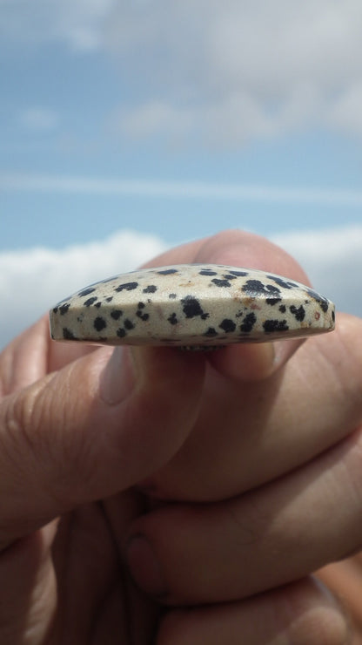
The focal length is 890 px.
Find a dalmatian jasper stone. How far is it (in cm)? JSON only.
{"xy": [191, 308], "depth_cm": 12.1}
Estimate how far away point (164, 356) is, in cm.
14.1
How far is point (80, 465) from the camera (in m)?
0.157
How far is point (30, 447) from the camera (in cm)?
15.9
